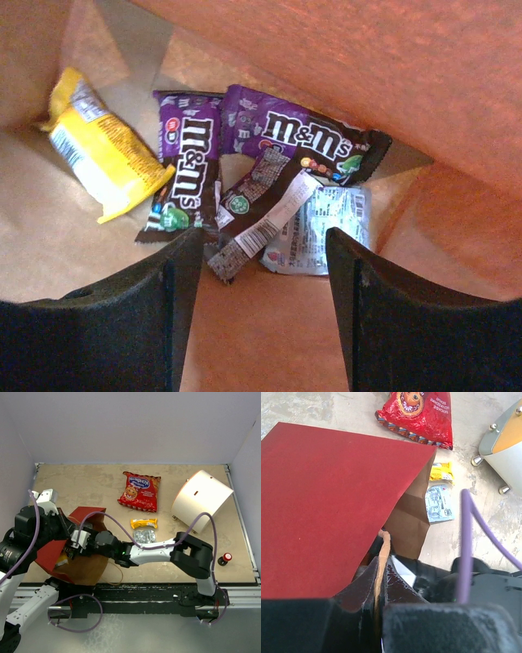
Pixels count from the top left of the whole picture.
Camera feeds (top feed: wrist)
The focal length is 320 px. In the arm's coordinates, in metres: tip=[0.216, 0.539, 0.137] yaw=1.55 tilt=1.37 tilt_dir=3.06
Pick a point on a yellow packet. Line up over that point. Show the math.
Yellow packet: at (103, 154)
Where the gripper would land: (223, 280)
Error right in the image ~ -0.094 m
Error up in the image ~ 0.074 m
Image right, in the arm's axes = (cos(yaw), sin(yaw)) = (cos(1.55), sin(1.55)) = (0.021, 1.000)
Image up, in the arm's axes = (-sin(yaw), cos(yaw)) = (-1.000, 0.021)
Move = error right * image right + error up * image up = -0.094 * (0.021, 1.000) + 0.074 * (-1.000, 0.021) = (-0.076, -0.092) m
New position = tip + move = (0.216, 0.539) + (-0.076, -0.092) = (0.140, 0.447) m
Length of the move = sqrt((-0.076)**2 + (-0.092)**2) = 0.119 m
Lined up already (within 0.02 m)? 0.119 >= 0.02, so no
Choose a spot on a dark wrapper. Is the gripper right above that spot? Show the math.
Dark wrapper: at (253, 183)
Where the gripper would land: (223, 280)
Error right in the image ~ 0.014 m
Error up in the image ~ 0.067 m
Image right, in the arm's axes = (cos(yaw), sin(yaw)) = (cos(1.55), sin(1.55)) = (0.021, 1.000)
Image up, in the arm's axes = (-sin(yaw), cos(yaw)) = (-1.000, 0.021)
Move = error right * image right + error up * image up = 0.014 * (0.021, 1.000) + 0.067 * (-1.000, 0.021) = (-0.067, 0.015) m
New position = tip + move = (0.216, 0.539) + (-0.067, 0.015) = (0.149, 0.554) m
Length of the move = sqrt((-0.067)**2 + 0.015**2) = 0.069 m
Lined up (within 0.02 m)? 0.069 >= 0.02, so no
